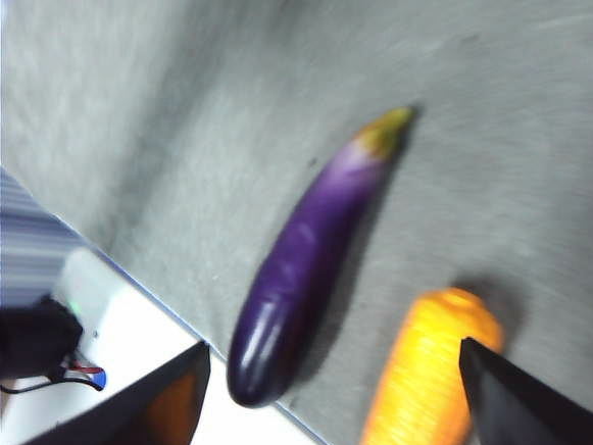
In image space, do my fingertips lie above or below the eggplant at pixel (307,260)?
below

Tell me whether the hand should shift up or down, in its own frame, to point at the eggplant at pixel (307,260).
down

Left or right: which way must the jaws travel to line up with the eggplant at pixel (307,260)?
left

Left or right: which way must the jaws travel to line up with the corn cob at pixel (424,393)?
right

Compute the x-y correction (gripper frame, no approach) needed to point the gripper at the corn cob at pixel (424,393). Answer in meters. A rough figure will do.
right 0.04 m and down 0.07 m

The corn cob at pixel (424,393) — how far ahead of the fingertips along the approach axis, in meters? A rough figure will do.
0.07 m

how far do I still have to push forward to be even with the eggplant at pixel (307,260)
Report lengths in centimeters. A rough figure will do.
13 cm

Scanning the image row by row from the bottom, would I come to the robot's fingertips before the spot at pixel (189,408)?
no

